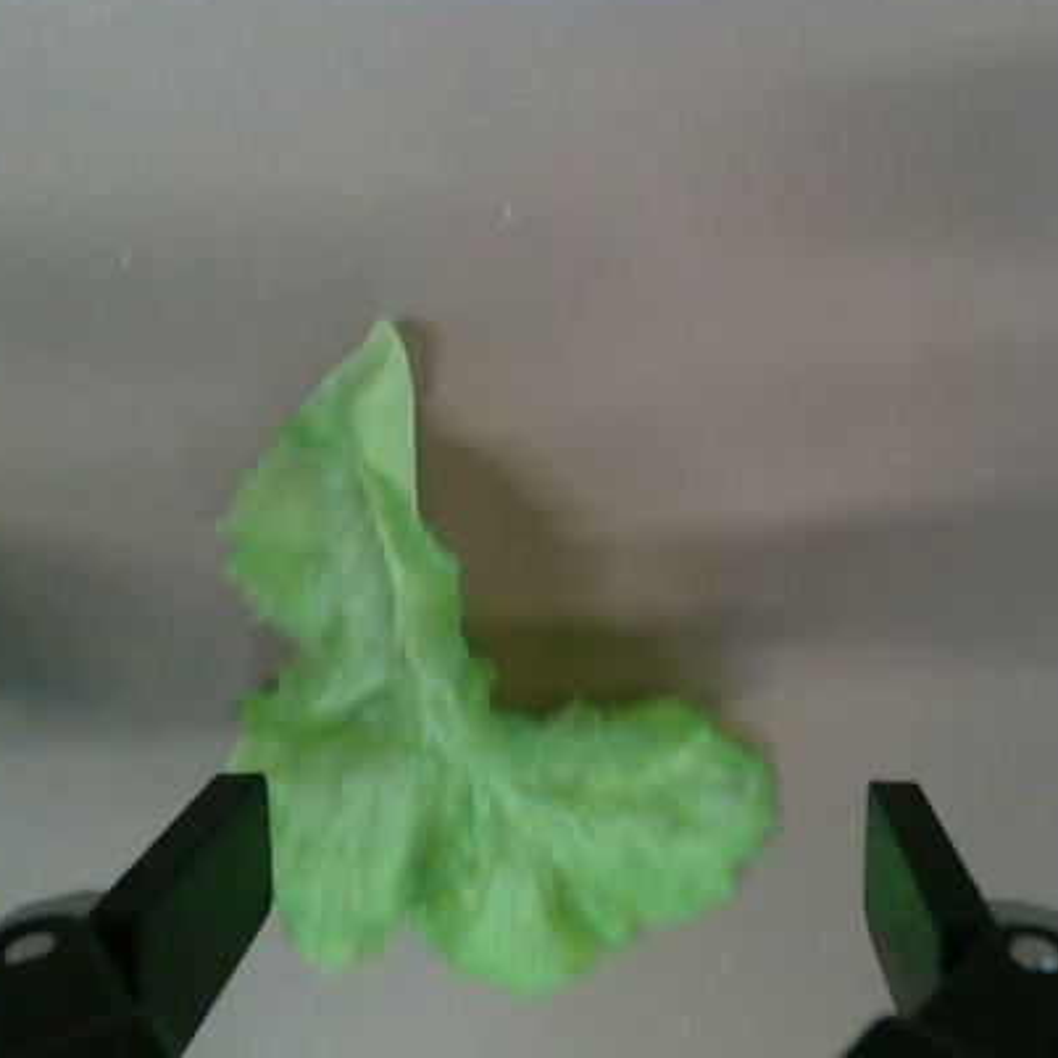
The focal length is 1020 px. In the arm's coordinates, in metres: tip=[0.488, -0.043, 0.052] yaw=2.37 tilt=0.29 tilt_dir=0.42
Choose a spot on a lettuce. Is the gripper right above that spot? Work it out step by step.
Lettuce: pixel (522, 840)
Going straight down, the gripper lands at: (620, 604)
Gap right in the picture ≈ -0.023 m
Gap up in the picture ≈ -0.060 m
Picture right, in the arm's axes = (cos(yaw), sin(yaw)) = (cos(2.37), sin(2.37)) = (-0.717, 0.697)
Picture up, in the arm's axes = (-sin(yaw), cos(yaw)) = (-0.697, -0.717)
Move = gap right × picture right + gap up × picture up = -0.023 × (-0.717, 0.697) + (-0.060) × (-0.697, -0.717) = (0.058, 0.027) m
Goal = tip + move = (0.488, -0.043) + (0.058, 0.027) = (0.546, -0.016) m
Distance to move = √(0.058² + 0.027²) = 0.064 m
Lined up (within 0.02 m)? 0.064 ≥ 0.02, so no
